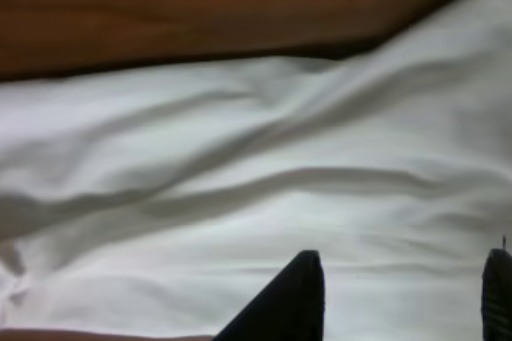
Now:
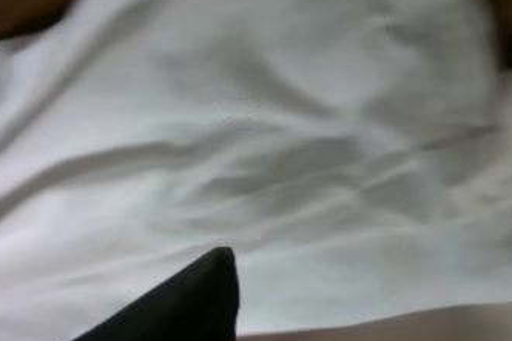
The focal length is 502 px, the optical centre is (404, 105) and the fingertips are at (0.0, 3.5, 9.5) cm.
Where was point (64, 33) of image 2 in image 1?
[357, 68]
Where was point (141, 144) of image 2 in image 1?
[386, 169]
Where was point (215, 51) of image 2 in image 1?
[490, 115]
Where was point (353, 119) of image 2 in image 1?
out of view
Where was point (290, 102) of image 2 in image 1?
out of view
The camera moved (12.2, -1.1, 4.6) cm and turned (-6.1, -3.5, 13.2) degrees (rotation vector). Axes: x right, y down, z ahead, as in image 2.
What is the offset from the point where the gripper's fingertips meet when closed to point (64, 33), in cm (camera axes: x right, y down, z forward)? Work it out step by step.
Match in image 1: (357, 68)
Lens distortion: small
Without the rotation = (357, 68) rotated by (6.1, 3.5, -13.2) degrees = (374, 23)
Shift in x = 374 - 64 = 310 px
Pixels from centre = 374 - 404 = -30 px
Depth = (focal length * move right - pixels from centre * move ahead) / shift = (502 * 12.2 - (-30) * 4.6) / 310 = (6124.4 - (-138)) / 310 = 6262.4 / 310 = 20.2 cm
Right of the camera ~ -13.9 cm
Down from the camera ~ -3.0 cm
Offset = (right, down, depth) - fingertips = (-13.9, -3.0, 20.2) - (0.0, 3.5, 9.5) = (-13.9, -6.5, 10.7) cm
Is that point where the fingertips would close? no
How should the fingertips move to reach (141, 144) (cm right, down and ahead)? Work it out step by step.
Match in image 1: (386, 169)
Lens distortion: small
Without the rotation = (386, 169) rotated by (6.1, 3.5, -13.2) degrees = (425, 115)
Shift in x = 425 - 141 = 284 px
Pixels from centre = 425 - 404 = 21 px
Depth = (focal length * move right - pixels from centre * move ahead) / shift = (502 * 12.2 - 21 * 4.6) / 284 = (6124.4 - 96.6) / 284 = 6027.8 / 284 = 21.2 cm
Right of the camera = (x - centre x) * depth / focal length = (141 - 404) * 21.2 / 502 = -11.1 cm
Down from the camera = (y - centre y) * depth / focal length = (144 - 105) * 21.2 / 502 = 1.6 cm
Offset = (right, down, depth) - fingertips = (-11.1, 1.6, 21.2) - (0.0, 3.5, 9.5) = (-11.1, -1.9, 11.7) cm
Is that point where the fingertips would close? no
